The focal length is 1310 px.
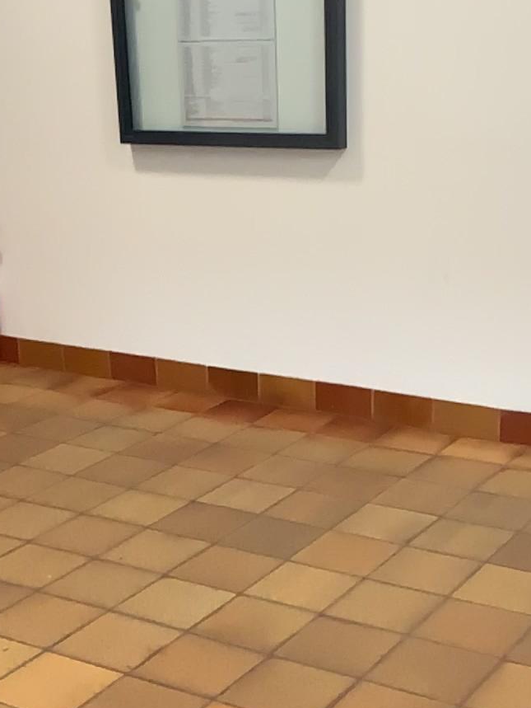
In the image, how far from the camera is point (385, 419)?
479 cm

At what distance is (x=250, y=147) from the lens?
4.89 meters

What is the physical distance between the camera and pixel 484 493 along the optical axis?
4.12m

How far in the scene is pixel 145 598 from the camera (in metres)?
3.47

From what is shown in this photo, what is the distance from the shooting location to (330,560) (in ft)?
12.0

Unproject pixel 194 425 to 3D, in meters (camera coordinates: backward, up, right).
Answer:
(-4.78, -0.26, -0.26)

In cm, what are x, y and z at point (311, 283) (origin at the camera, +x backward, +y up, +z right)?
(-491, 26, 17)

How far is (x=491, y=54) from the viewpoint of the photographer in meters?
4.32

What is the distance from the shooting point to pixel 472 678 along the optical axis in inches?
118

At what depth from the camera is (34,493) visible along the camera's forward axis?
420cm

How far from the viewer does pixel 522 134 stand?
4.34 m
